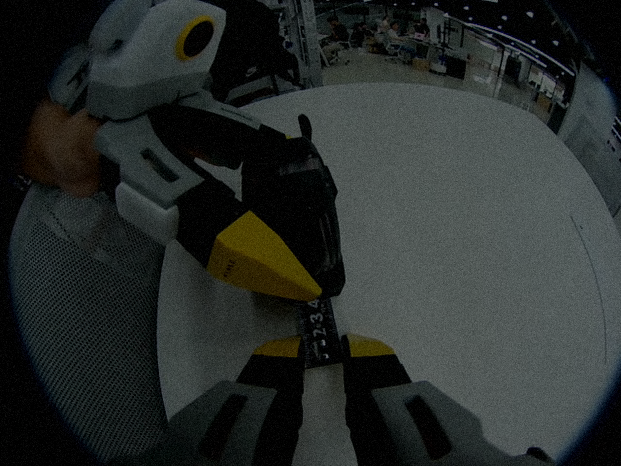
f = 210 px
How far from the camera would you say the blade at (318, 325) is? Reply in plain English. Approximately 4.4 inches.
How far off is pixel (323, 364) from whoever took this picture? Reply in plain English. 4.0 inches from the camera.
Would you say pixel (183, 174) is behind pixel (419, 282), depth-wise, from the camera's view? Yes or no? no
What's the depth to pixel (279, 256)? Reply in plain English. 3.1 inches.
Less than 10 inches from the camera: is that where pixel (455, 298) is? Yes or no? yes
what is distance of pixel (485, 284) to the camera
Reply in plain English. Close to 4.9 inches.
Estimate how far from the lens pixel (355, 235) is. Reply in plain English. Maybe 6.4 inches.
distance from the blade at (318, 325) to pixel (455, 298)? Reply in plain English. My estimate is 4.1 inches.
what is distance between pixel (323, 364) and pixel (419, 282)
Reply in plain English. About 3.5 inches apart.
